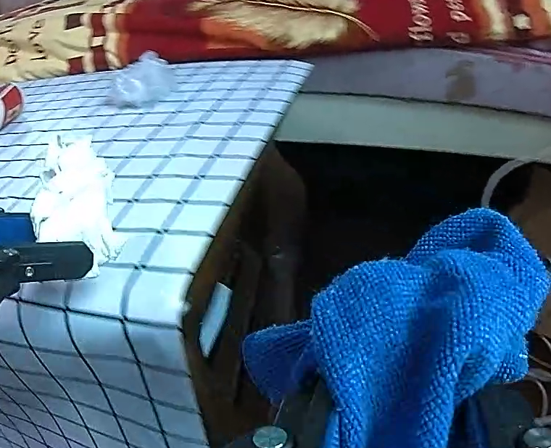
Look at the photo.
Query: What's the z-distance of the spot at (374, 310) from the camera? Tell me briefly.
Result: Somewhere near 9.5 centimetres.
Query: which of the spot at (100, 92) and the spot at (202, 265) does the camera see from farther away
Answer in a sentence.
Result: The more distant is the spot at (100, 92).
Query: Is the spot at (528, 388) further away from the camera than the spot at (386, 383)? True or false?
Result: true
